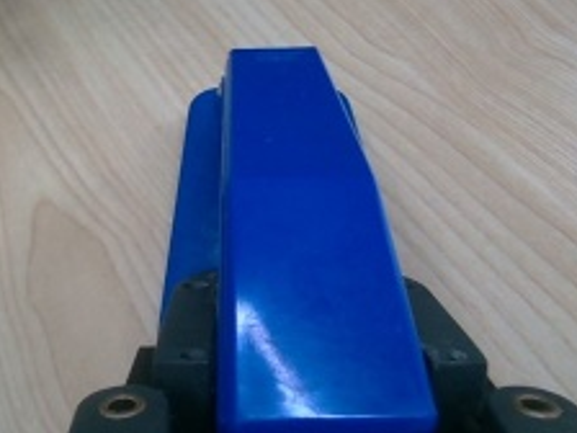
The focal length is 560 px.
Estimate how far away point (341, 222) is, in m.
0.087
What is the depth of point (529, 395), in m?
0.072
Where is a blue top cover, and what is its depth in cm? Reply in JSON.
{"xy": [325, 405], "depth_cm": 6.7}
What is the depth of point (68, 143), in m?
0.172
